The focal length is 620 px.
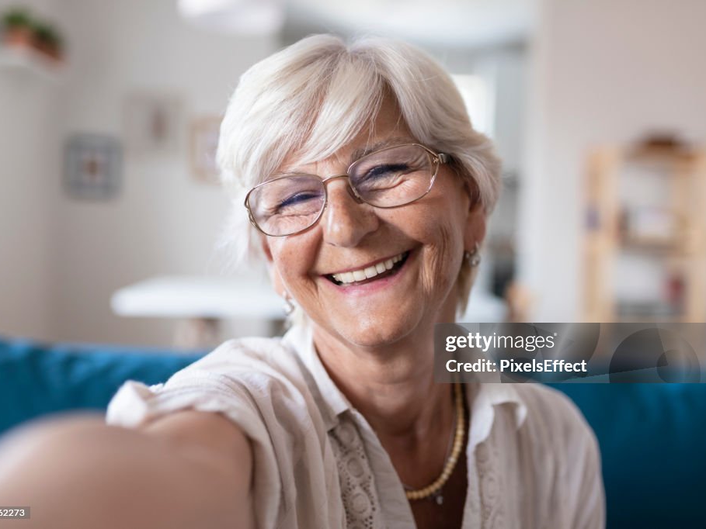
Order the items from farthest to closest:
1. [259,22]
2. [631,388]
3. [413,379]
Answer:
[259,22] → [631,388] → [413,379]

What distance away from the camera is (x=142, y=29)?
4.00 metres

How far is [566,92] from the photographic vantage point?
365 centimetres

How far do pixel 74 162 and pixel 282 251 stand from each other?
3929 mm

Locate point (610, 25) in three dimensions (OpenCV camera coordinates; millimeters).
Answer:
(1515, -1407, 3632)

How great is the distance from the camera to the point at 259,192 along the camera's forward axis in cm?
51

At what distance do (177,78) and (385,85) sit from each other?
12.7 feet

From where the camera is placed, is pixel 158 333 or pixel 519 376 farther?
pixel 158 333

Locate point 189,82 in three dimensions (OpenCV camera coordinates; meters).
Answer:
(-1.08, -1.20, 4.06)

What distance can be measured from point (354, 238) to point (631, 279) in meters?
3.58

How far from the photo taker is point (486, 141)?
60 cm

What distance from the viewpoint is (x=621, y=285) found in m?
3.67

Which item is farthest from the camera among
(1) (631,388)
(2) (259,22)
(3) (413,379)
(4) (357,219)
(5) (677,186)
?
(5) (677,186)

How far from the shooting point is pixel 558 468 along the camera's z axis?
2.20 ft

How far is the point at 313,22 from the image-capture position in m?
5.00

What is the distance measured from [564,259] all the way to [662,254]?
0.56m

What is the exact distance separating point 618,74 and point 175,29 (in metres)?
2.78

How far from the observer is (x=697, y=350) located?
577 millimetres

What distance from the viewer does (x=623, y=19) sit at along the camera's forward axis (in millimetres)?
3618

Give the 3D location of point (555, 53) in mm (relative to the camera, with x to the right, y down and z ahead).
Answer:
(1196, -1249, 3640)

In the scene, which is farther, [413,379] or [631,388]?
[631,388]

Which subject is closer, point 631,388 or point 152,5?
point 631,388

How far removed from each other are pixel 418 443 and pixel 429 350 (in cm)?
11
